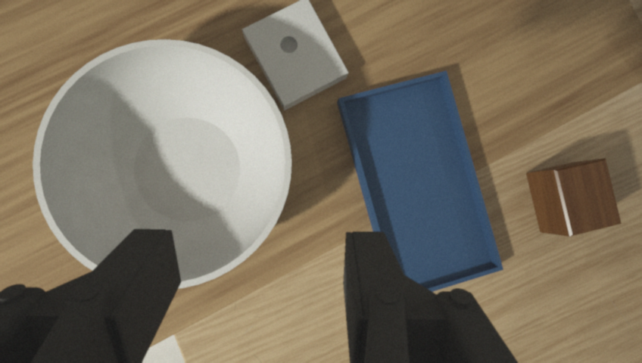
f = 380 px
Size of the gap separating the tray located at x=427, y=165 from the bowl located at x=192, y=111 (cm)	5.1
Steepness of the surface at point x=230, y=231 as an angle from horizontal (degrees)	39
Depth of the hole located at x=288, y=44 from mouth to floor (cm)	0.7
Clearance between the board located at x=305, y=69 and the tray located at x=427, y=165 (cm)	1.3
